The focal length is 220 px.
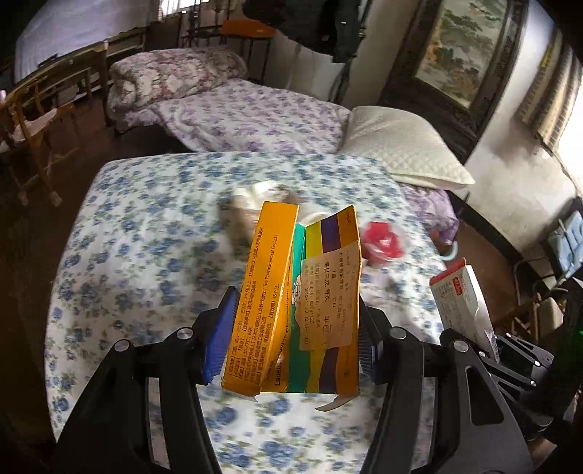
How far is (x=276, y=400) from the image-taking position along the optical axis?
0.138 m

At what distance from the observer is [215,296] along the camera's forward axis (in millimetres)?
184

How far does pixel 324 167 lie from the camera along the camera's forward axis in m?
0.342

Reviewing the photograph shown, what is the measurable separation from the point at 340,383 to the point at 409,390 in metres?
0.041

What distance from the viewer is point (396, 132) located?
63.4cm

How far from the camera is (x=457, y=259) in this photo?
1.033 m

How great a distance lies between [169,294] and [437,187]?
627 mm

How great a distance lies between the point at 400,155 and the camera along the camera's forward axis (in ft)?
1.721

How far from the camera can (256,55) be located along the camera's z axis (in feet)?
4.236

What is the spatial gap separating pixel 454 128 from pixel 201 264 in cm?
128.7

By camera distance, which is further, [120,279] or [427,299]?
[427,299]

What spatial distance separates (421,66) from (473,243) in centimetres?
116.4

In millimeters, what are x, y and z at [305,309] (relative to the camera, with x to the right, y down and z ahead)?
(7, 40, 113)

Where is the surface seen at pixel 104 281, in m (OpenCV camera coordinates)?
(-0.184, 0.048, 0.159)

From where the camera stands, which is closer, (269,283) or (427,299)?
(269,283)

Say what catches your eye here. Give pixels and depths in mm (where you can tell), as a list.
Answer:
- rolled floral quilt (175, 78): 810 mm
- purple bedspread (254, 120)
- framed landscape painting (470, 47)

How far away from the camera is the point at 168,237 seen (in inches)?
8.18

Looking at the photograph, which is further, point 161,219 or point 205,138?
point 205,138
